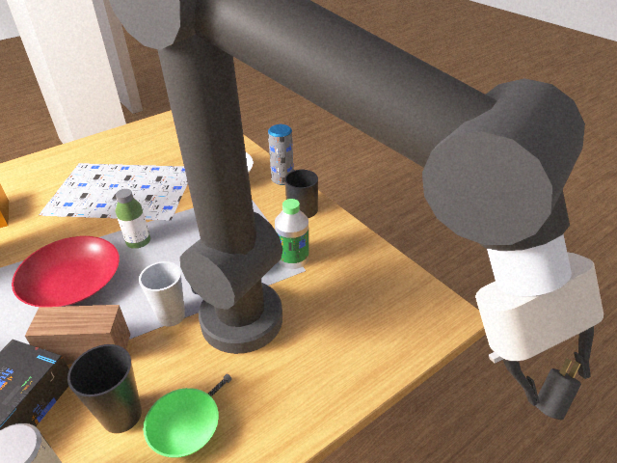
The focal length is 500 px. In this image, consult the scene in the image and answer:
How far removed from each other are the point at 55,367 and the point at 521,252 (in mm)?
649

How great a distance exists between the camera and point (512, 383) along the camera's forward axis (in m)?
1.734

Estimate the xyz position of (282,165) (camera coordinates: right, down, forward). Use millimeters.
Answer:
(-58, -149, 1123)

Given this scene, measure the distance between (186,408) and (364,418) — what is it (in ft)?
0.851

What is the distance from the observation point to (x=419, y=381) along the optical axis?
0.778 metres

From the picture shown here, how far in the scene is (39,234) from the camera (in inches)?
40.82

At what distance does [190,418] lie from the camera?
71.5cm

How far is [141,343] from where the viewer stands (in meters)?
0.821

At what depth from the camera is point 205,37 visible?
0.497 meters

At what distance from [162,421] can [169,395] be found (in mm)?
35

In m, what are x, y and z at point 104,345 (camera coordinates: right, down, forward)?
(-0.278, 0.156, 0.678)

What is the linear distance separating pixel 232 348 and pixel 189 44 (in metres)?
0.468

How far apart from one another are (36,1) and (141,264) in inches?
73.09

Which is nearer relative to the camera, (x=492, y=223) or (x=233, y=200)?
(x=492, y=223)

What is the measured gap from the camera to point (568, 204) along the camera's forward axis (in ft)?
8.210

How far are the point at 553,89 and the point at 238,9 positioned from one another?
0.291 metres

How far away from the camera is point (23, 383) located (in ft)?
2.278

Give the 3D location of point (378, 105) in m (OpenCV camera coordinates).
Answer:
(0.061, -0.109, 0.433)

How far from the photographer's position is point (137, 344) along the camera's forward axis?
2.688 ft
